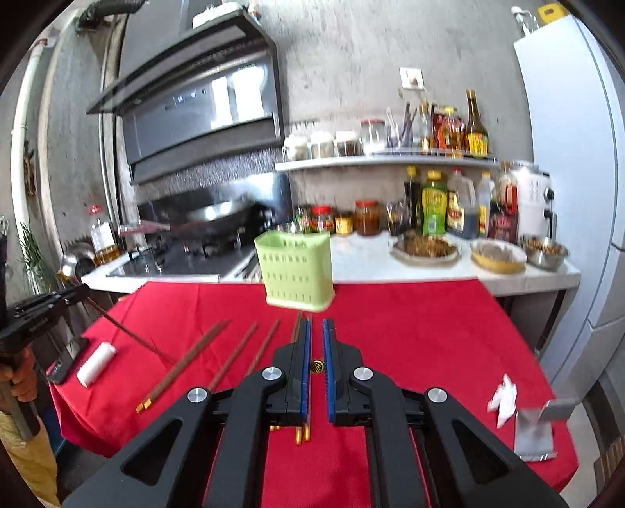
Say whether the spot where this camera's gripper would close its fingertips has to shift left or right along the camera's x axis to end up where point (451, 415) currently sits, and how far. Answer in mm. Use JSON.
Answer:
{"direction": "right", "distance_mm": 37}

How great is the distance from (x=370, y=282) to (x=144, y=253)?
0.990 meters

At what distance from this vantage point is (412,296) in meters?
0.474

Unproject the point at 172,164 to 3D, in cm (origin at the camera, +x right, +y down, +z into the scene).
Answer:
(-67.9, -48.8, 92.3)

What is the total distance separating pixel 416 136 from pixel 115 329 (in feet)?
3.530

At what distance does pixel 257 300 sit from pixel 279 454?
361mm

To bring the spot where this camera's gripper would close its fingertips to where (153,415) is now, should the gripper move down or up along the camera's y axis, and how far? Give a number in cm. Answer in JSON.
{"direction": "down", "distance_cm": 18.0}

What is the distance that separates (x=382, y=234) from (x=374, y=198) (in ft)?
0.475

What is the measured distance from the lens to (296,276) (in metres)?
0.459

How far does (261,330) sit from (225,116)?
849mm

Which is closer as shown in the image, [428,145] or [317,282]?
[317,282]

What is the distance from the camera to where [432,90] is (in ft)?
2.144

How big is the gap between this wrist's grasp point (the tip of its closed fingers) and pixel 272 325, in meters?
0.329

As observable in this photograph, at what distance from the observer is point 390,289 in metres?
0.512

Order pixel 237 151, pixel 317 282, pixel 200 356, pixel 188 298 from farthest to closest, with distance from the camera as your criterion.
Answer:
pixel 237 151, pixel 188 298, pixel 317 282, pixel 200 356

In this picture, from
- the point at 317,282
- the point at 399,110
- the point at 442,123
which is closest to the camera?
the point at 317,282

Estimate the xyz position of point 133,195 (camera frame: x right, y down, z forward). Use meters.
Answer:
(-1.068, -0.419, 1.070)

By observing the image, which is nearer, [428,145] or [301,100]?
[428,145]

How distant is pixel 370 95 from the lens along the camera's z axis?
718 millimetres

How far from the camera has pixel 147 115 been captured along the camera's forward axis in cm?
79.2

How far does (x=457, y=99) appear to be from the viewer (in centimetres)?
64.3

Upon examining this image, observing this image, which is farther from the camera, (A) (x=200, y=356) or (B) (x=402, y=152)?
(B) (x=402, y=152)

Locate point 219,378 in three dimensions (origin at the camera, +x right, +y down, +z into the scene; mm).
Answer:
(-145, 169, 318)

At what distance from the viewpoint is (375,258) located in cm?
68.7

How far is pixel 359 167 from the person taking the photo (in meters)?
0.851

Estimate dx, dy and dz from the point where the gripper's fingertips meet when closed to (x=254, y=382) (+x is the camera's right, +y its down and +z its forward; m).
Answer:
(-0.020, 0.000, -0.060)

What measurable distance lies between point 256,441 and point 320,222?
87.7 centimetres
